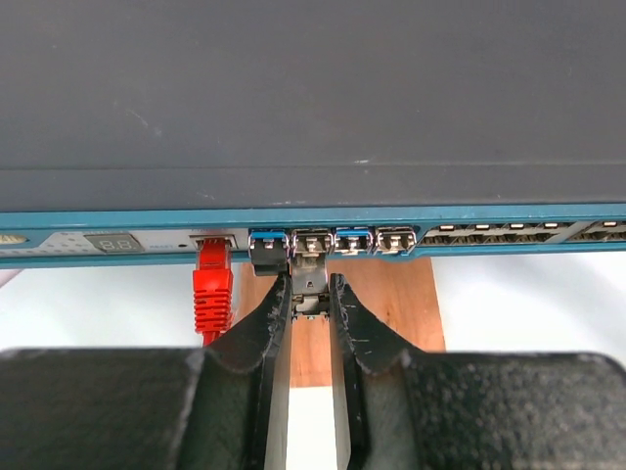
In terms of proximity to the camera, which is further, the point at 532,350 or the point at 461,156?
the point at 532,350

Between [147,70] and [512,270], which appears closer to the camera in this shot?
[147,70]

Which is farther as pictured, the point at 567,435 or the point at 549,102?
the point at 549,102

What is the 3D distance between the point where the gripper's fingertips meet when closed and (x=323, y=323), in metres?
0.265

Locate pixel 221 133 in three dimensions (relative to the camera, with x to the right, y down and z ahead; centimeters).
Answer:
(-3.3, -3.7, 13.4)

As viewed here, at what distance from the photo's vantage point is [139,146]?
130 millimetres

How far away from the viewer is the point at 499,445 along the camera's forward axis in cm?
3.0

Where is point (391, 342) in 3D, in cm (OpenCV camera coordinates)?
(1.7, 2.3, 8.5)

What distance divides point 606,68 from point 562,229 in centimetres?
7.4

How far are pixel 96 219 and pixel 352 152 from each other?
87mm

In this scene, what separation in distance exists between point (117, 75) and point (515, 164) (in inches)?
5.92

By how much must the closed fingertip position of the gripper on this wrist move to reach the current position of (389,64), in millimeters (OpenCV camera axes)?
(31, -88, 4)

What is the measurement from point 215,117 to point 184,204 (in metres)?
0.036

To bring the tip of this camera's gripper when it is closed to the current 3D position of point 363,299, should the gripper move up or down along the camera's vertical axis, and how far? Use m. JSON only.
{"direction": "down", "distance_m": 0.049}

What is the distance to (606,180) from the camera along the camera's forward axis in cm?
13.9

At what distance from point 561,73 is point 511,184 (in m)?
0.064

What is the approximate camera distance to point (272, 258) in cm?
13.4

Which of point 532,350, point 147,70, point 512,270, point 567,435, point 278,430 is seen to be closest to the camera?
point 567,435

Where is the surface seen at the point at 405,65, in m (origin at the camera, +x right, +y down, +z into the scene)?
(0.036, -0.070, 0.153)

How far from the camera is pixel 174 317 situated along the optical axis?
1.343 ft

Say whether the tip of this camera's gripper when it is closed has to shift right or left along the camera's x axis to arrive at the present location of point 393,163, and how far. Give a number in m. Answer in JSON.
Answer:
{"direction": "right", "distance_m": 0.029}

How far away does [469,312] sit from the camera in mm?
429

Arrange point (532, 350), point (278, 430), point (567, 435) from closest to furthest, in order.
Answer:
point (567, 435)
point (278, 430)
point (532, 350)

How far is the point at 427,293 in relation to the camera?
42.6 centimetres

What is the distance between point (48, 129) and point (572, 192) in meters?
0.185

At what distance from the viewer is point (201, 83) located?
142 millimetres

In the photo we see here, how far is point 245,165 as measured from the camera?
130 millimetres
